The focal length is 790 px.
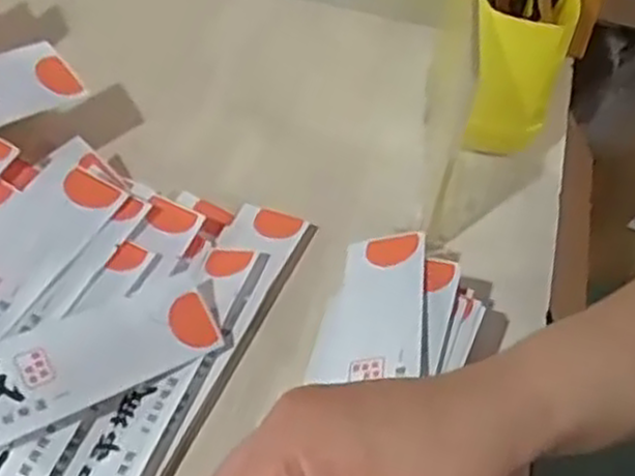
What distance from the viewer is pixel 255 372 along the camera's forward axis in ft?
1.49

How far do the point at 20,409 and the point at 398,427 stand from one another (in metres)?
0.21

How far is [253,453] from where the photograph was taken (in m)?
0.28

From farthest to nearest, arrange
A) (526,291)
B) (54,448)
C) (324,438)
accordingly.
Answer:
1. (526,291)
2. (54,448)
3. (324,438)

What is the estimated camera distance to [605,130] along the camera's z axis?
940 millimetres

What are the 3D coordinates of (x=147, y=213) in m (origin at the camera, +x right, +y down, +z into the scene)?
(-0.098, -0.014, 0.483)

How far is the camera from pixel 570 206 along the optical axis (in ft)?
3.27

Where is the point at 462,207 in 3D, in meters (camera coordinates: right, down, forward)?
(0.101, -0.021, 0.539)

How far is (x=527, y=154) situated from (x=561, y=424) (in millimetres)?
312

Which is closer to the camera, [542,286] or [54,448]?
[54,448]

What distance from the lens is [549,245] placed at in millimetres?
500

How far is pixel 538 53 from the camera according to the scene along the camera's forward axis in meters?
0.47

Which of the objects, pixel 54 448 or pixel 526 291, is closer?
pixel 54 448

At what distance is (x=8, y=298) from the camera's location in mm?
430

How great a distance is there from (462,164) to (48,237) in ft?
0.89

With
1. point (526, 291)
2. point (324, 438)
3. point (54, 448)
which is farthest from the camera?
point (526, 291)

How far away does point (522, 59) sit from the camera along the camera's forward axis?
0.48 m

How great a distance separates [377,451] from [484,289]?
0.24 meters

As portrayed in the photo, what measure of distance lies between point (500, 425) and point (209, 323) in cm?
21.0

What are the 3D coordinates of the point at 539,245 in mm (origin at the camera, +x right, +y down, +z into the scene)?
(145, 5, 502)

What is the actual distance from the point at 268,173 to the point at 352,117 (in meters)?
0.08

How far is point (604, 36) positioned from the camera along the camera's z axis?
0.92 m

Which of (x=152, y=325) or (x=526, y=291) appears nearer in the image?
(x=152, y=325)
